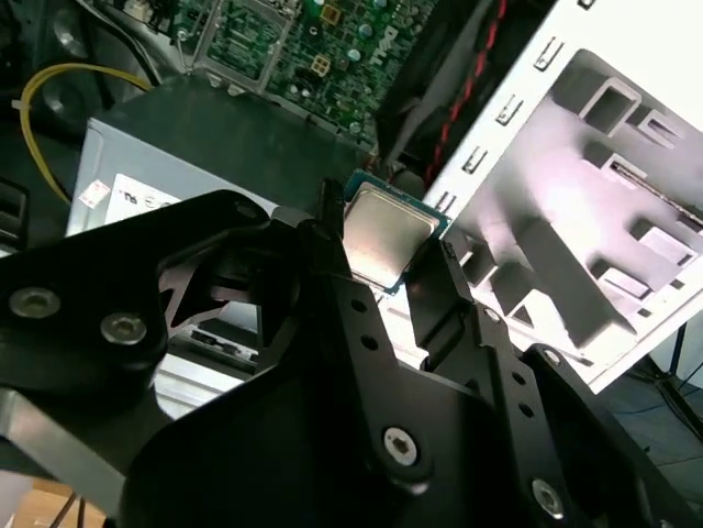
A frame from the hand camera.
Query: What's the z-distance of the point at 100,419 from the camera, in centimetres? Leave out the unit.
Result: 6
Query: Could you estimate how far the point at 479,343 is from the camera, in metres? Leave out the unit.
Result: 0.11
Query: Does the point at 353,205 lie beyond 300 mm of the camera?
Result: no
